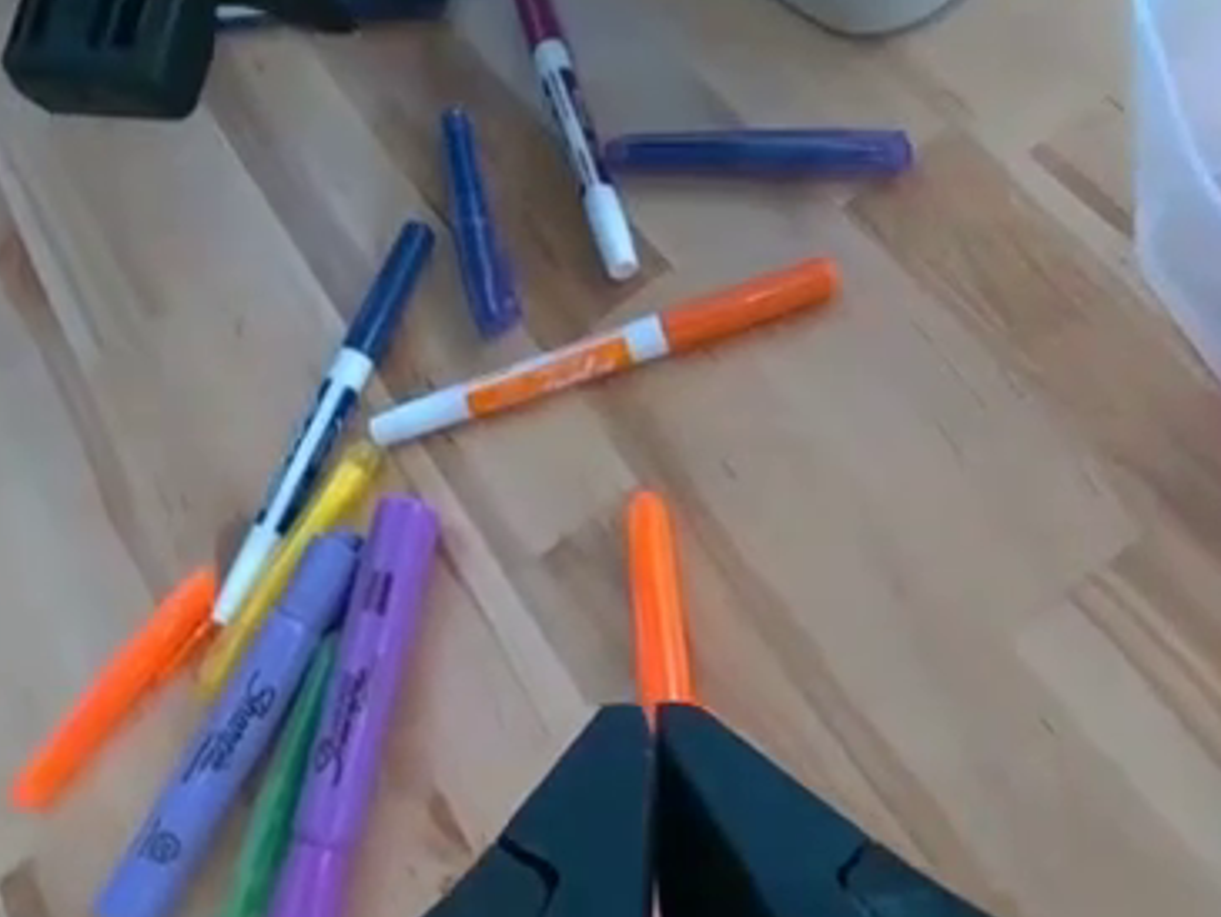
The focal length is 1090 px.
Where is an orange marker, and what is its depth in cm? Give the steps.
Pixel: (158, 647)
Edges: (18, 805), (216, 587)
Size in pixels = √((216 − 18)² + (805 − 587)²) = 294 px
True size ≈ 8.7 cm
Distance from the camera = focal length × true size / size in pixels = 1090 × 8.7 / 294 = 32.3 cm
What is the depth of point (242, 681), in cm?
29.3
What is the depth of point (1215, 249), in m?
0.215
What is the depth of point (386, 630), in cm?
28.4
